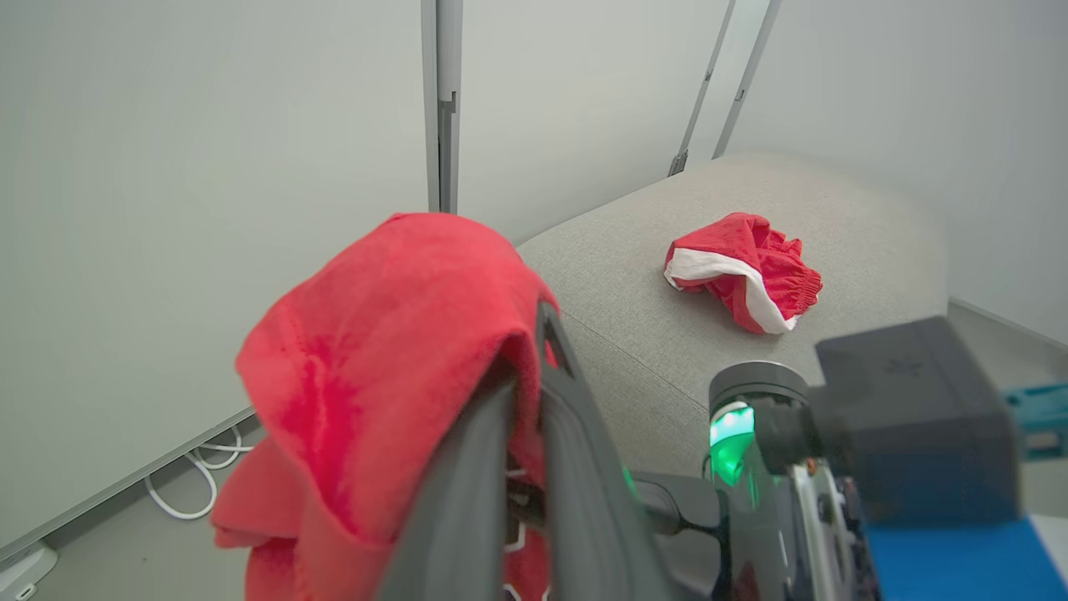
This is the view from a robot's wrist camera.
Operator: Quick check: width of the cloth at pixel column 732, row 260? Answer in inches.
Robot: approximately 6.4 in
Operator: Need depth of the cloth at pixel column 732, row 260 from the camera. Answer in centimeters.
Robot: approximately 42.0 cm
